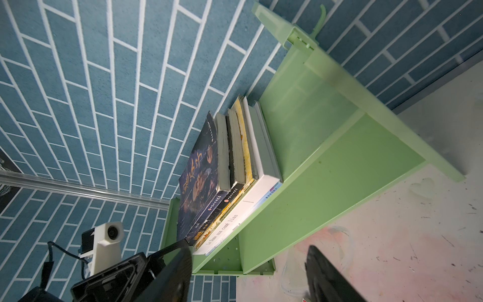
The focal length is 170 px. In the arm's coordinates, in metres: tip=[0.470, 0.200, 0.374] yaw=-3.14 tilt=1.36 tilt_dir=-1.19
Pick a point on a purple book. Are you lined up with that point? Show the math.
Purple book: pixel (201, 178)
Spot straight below the gripper: (471, 285)
Error right in the picture ≈ -0.157 m
Error up in the picture ≈ 0.131 m
Picture right, in the arm's axes = (cos(yaw), sin(yaw)) = (cos(-3.14), sin(-3.14)) = (-1.000, -0.002)
Picture up, in the arm's axes = (-sin(yaw), cos(yaw)) = (0.002, -1.000)
Move = error right · picture right + error up · picture up = -0.157 · (-1.000, -0.002) + 0.131 · (0.002, -1.000) = (0.157, -0.131) m
New position = tip + move = (0.470, 0.200) + (0.157, -0.131) = (0.627, 0.069) m
Length of the move = √(0.157² + (-0.131)²) = 0.204 m
Lined up (within 0.02 m)? 0.204 ≥ 0.02, so no
